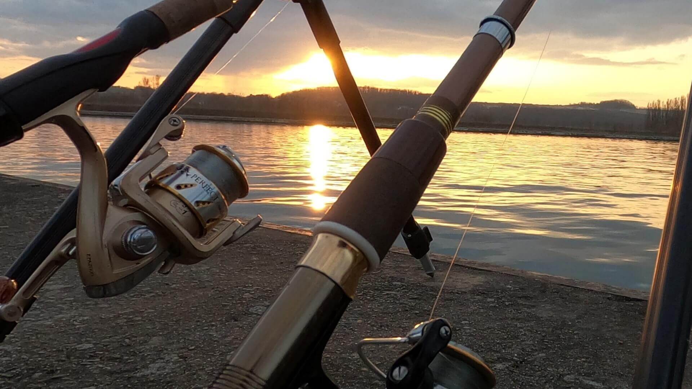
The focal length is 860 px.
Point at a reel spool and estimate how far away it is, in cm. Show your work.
Position in the image: (200, 187)
Opposite edges: (163, 207), (242, 164)
Apparent span = sqrt((242 - 163)^2 + (207 - 164)^2) = 90 px
Physical span ≈ 4.8 cm
Distance from the camera = focal length * physical span / apparent span = 860 * 4.8 / 90 = 45.9 cm
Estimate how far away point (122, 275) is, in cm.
41.6
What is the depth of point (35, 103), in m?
0.314
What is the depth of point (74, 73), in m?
0.324
